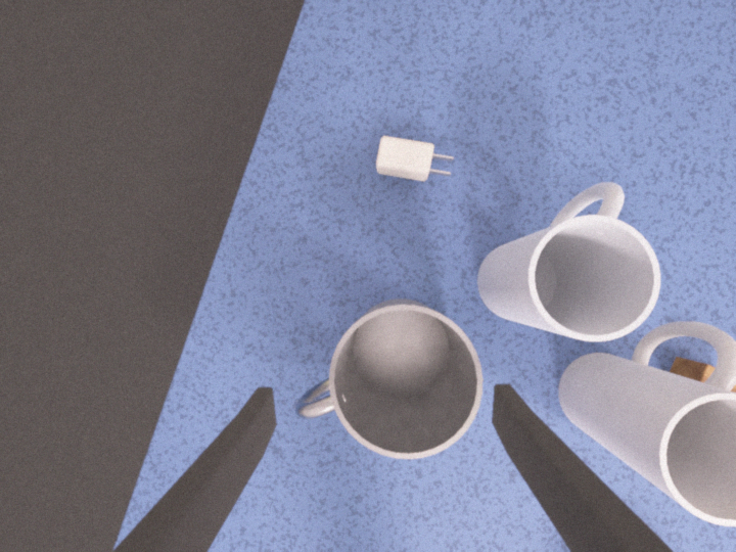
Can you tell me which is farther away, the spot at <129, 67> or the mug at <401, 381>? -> The spot at <129, 67> is deeper.
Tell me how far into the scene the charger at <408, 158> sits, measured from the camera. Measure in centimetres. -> Estimated at 28 cm.
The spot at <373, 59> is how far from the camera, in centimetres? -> Around 31 cm.
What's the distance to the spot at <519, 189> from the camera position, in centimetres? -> That's 30 cm.
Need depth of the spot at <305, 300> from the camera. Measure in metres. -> Maybe 0.31 m.
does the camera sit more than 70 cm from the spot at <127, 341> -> Yes
